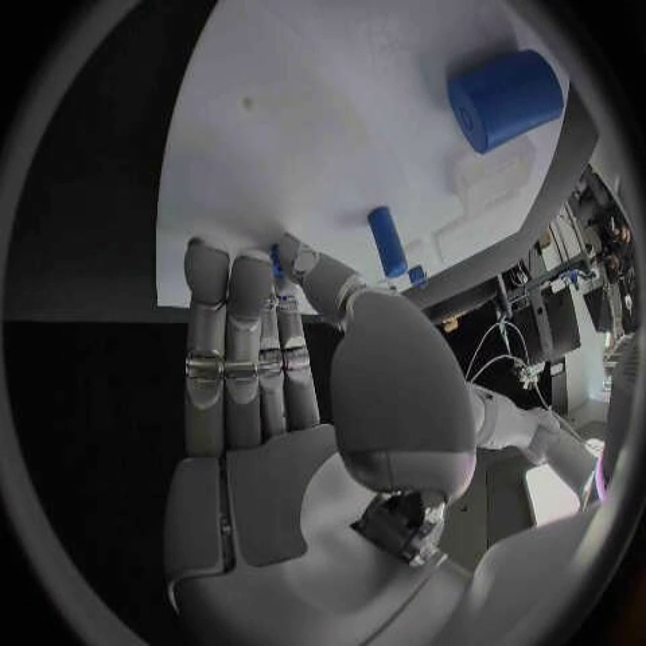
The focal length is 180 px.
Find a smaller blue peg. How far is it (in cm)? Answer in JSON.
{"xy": [386, 241], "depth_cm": 10.5}
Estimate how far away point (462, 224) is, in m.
0.148
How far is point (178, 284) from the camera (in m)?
0.130
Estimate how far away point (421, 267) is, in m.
0.222
